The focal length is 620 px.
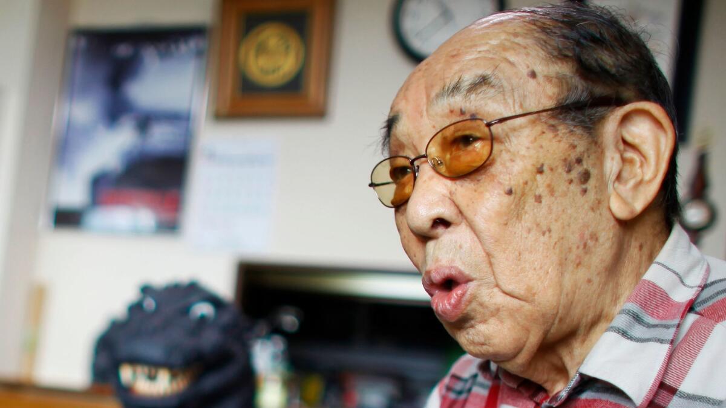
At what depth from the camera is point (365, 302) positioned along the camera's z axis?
190 cm

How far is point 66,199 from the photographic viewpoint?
2254 millimetres

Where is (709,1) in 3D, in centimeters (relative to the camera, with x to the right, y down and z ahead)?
(94, -55, 167)

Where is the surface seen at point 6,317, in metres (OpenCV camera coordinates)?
(-1.24, 0.40, 2.15)

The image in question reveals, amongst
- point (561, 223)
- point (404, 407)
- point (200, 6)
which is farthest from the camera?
point (200, 6)

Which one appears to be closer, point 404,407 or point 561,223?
point 561,223

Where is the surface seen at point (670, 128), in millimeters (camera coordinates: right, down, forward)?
(287, -70, 575)

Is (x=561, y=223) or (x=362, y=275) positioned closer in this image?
(x=561, y=223)

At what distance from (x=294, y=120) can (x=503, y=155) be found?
1.51 m

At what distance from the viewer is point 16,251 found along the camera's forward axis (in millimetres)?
2172

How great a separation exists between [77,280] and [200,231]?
20.2 inches

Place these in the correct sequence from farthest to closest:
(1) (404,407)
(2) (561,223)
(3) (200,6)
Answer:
(3) (200,6)
(1) (404,407)
(2) (561,223)

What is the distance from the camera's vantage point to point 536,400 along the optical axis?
26.1 inches

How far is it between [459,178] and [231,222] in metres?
1.57

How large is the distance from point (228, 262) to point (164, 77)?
28.3 inches

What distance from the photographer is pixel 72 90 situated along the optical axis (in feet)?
7.59

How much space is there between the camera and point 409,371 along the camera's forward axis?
182 centimetres

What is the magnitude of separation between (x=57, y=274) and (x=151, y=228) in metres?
0.41

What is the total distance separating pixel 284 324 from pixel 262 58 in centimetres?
89

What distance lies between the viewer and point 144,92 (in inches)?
88.4

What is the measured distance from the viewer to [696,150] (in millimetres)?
1655

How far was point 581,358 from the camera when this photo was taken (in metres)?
0.62

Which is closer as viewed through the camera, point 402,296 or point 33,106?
point 402,296
